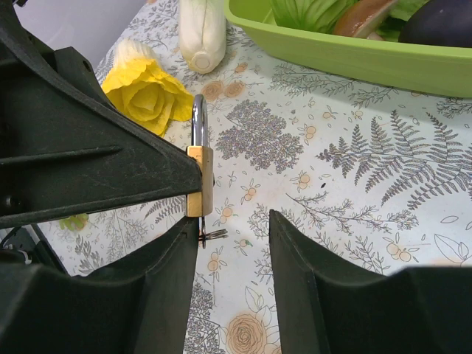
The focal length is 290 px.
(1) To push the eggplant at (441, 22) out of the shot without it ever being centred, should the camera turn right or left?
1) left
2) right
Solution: 1)
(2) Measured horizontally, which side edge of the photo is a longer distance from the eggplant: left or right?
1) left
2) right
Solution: 1)
